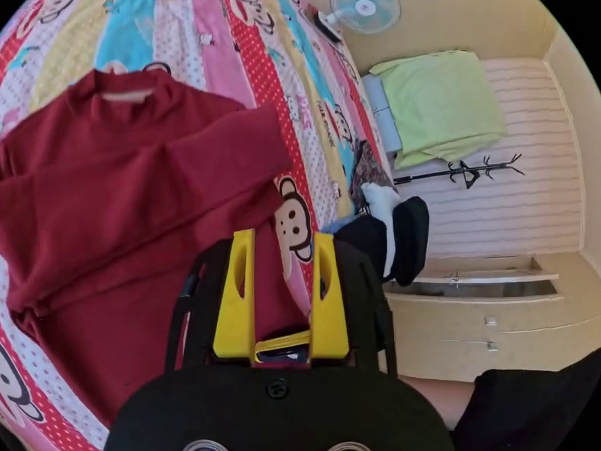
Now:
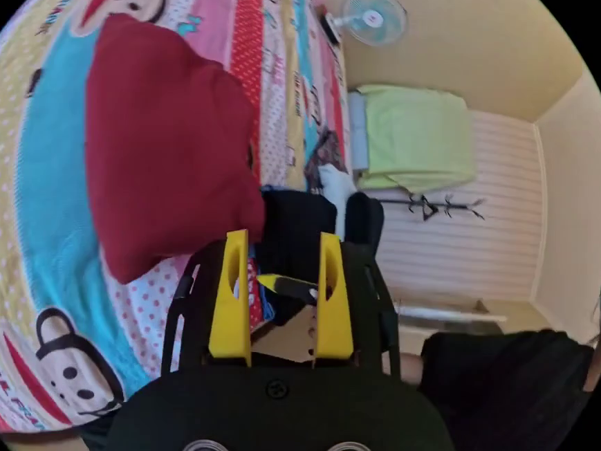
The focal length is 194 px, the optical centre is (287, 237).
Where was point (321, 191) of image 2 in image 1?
[367, 209]
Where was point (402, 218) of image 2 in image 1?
[446, 189]
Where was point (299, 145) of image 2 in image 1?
[340, 174]
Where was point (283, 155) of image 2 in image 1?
[330, 192]
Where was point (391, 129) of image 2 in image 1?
[414, 102]
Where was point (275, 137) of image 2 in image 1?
[321, 181]
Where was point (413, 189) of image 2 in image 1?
[450, 158]
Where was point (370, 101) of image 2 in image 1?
[386, 80]
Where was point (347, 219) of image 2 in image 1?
[395, 230]
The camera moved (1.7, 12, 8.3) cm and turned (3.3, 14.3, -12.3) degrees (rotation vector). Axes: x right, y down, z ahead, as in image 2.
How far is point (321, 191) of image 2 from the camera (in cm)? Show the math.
In image 1: (367, 209)
Lens distortion: small
With the camera's turn undone = (367, 209) rotated by (-3.3, -14.3, 12.3) degrees = (317, 233)
Disparity in y = 233 - 191 = 42 px
Pixels from centre = 233 - 237 = -4 px
Depth = (focal length * move down - pixels from centre * move ahead) / disparity = (194 * 12 - (-4) * 8.3) / 42 = (2328 - (-33.2)) / 42 = 2361.2 / 42 = 56.2 cm
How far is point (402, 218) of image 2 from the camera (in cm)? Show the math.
In image 1: (446, 189)
Lens distortion: too large to triangulate
Depth ≈ 172.9 cm
